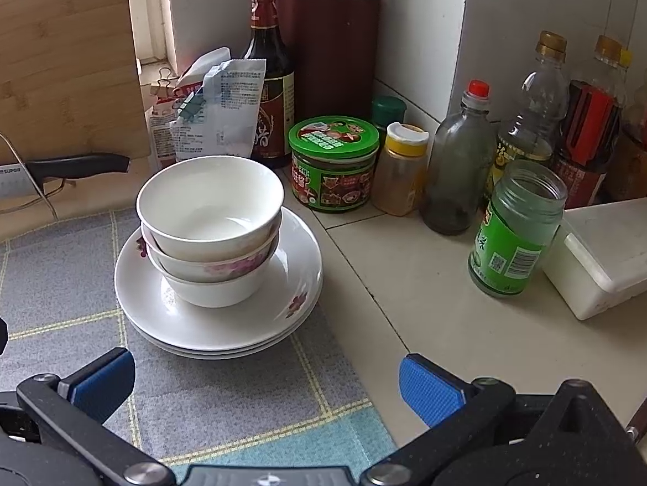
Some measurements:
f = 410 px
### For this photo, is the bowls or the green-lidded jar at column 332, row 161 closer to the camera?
That's the bowls.

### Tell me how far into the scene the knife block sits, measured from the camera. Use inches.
Roughly 17.4 inches from the viewpoint.

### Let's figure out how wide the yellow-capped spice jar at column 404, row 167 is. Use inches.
2.1 inches

